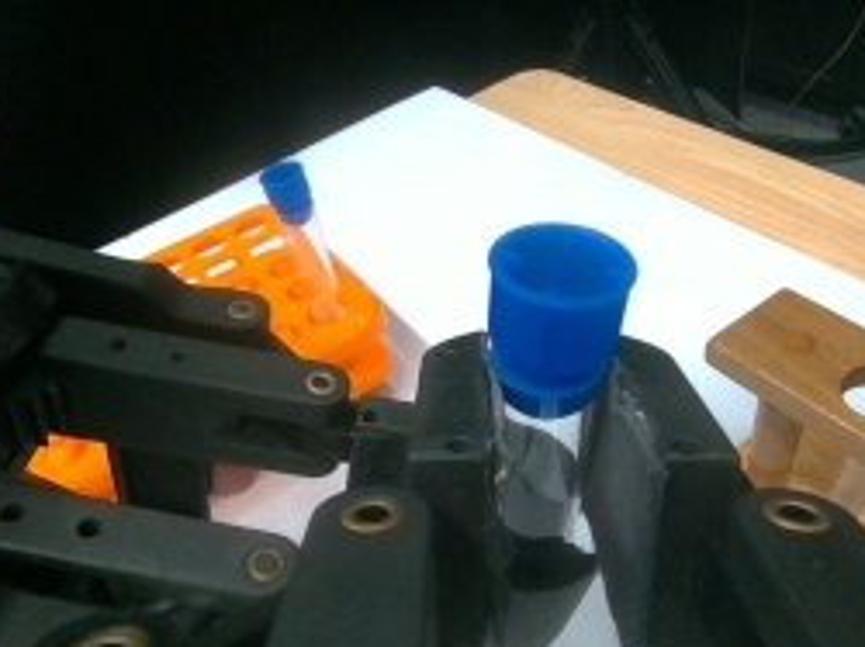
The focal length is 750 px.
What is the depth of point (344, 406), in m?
0.128
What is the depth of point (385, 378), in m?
0.332
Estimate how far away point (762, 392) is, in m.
0.206
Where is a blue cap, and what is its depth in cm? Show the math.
Position in the image: (562, 264)
Opposite edges: (562, 223), (562, 413)
Size in pixels = 413 - 223 = 190 px
Actual size: about 1.9 cm
Depth = focal length * actual size / size in pixels = 750 * 1.9 / 190 = 7.5 cm
